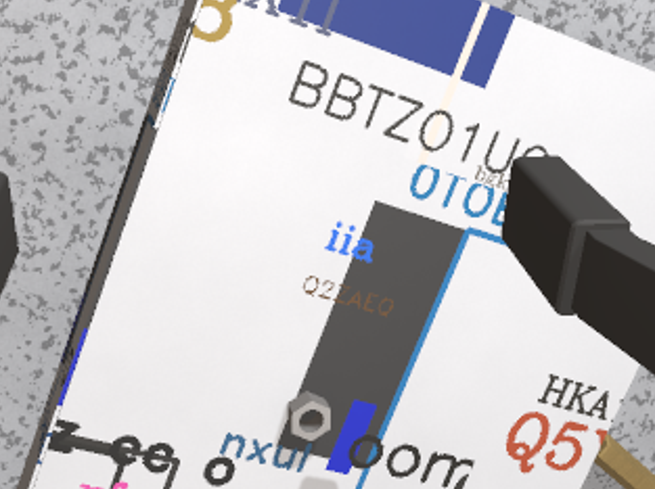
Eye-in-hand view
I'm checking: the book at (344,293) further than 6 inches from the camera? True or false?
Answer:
true
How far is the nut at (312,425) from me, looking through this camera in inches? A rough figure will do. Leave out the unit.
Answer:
8
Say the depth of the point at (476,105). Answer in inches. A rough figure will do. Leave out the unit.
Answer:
7
